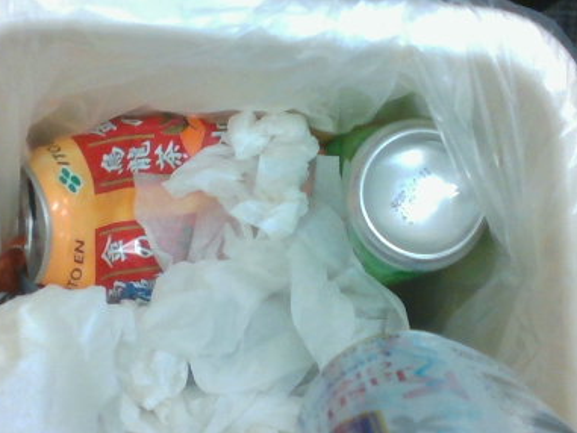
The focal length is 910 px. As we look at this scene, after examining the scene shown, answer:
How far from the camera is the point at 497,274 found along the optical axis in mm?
332

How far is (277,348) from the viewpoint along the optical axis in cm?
36.4

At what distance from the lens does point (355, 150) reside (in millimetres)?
339

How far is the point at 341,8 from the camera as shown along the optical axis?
27.8 centimetres

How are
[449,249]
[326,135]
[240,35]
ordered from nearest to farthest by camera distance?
[240,35], [449,249], [326,135]

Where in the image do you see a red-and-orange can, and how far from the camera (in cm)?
(100,218), 35.4 cm

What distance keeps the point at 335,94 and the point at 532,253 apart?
85 millimetres

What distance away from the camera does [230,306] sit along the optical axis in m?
0.363

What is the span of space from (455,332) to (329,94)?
0.360 ft

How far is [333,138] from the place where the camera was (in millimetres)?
362

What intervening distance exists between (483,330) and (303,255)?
0.074 metres

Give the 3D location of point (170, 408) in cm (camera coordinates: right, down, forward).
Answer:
(-4.7, 7.6, 36.3)

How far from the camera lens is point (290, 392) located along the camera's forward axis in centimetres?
36.5

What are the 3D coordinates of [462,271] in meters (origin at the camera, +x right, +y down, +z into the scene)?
(0.066, 0.021, 0.354)

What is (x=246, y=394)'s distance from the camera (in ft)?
1.195

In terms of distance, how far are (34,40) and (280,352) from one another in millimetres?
158

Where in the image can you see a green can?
(414,199)

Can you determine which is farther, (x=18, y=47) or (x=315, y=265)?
(x=315, y=265)
